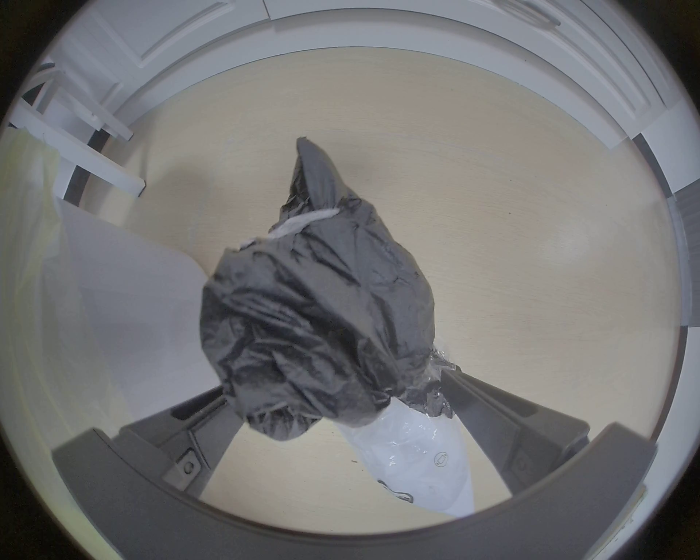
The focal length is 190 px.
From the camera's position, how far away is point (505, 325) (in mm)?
138

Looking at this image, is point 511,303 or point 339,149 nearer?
point 511,303

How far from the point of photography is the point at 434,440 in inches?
2.82

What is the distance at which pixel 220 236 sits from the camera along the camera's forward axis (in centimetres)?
17.1

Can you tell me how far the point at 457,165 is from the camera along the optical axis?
15.7 centimetres

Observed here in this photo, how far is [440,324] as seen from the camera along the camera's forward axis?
0.472 feet

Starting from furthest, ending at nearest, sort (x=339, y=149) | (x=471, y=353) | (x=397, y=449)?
(x=339, y=149)
(x=471, y=353)
(x=397, y=449)

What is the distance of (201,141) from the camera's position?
0.628 feet

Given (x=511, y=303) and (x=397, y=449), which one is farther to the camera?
(x=511, y=303)

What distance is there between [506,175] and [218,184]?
1.068 ft

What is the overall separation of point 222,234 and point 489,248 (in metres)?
0.262

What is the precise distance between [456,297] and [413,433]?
110mm

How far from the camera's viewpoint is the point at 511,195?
149 mm

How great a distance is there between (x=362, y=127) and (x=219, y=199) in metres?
0.176

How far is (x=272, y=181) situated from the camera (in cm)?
17.1

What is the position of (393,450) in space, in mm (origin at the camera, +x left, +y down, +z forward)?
(-21, 83, 71)

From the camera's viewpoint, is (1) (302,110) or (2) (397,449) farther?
(1) (302,110)

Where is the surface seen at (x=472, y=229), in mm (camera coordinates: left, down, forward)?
(-111, -46, 149)

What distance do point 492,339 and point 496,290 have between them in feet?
0.144

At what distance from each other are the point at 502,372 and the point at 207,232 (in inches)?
12.95

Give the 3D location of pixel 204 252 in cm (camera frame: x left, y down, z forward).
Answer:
(15.7, -2.9, 17.1)

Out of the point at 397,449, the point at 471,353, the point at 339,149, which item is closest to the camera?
the point at 397,449

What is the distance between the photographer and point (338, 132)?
171mm
